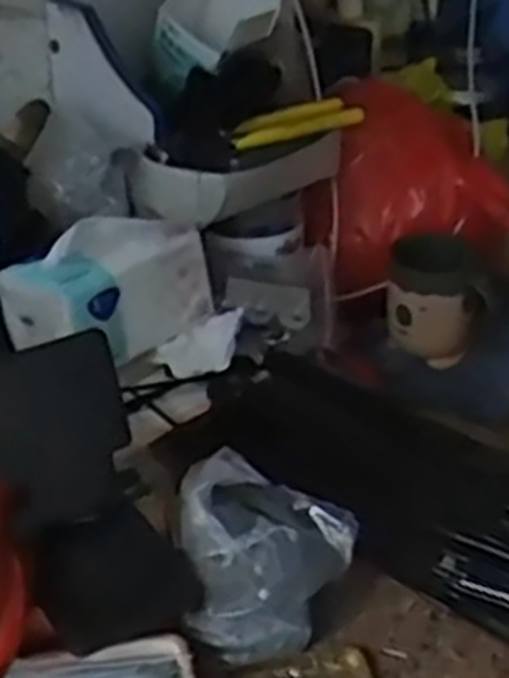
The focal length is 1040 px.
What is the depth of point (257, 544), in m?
0.603
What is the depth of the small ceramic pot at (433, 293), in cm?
96.5
